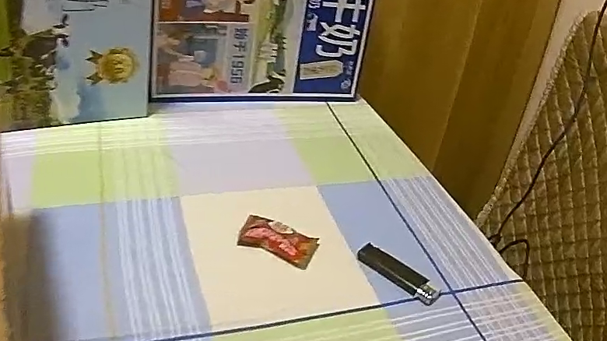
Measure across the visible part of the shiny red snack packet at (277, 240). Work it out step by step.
Real size ≈ 7.0 cm
Endpoints: (242, 227), (314, 255)
Size in the image = sqrt((314 - 242)^2 + (255 - 227)^2) = 77 px
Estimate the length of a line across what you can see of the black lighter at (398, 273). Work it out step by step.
Real size ≈ 8.5 cm
Endpoints: (360, 248), (437, 299)
Size in the image = sqrt((437 - 360)^2 + (299 - 248)^2) = 92 px
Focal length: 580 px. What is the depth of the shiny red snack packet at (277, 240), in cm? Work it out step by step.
Depth = focal length * real size / size in the image = 580 * 7.0 / 77 = 52.7 cm
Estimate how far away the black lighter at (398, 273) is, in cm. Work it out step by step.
Depth = focal length * real size / size in the image = 580 * 8.5 / 92 = 53.6 cm
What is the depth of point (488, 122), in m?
1.037
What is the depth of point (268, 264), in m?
0.510
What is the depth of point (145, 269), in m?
0.489
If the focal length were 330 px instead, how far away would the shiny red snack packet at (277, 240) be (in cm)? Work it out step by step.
Depth = focal length * real size / size in the image = 330 * 7.0 / 77 = 30.0 cm
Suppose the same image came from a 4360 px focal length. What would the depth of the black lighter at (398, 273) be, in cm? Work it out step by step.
Depth = focal length * real size / size in the image = 4360 * 8.5 / 92 = 402.8 cm
